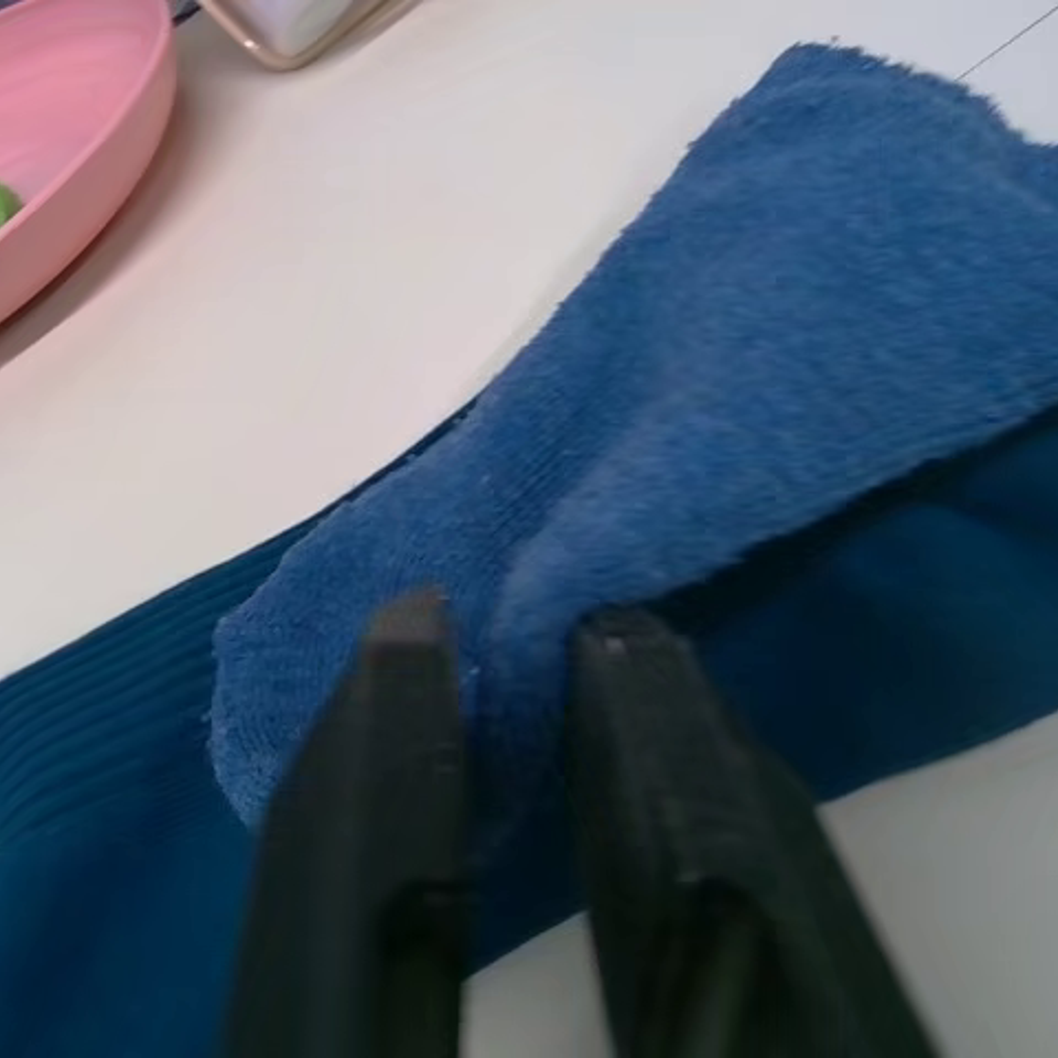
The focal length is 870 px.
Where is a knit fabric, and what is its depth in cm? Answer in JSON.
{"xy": [867, 276], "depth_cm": 10.5}
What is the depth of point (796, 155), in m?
0.128
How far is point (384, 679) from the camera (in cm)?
7.3
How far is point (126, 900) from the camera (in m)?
0.119
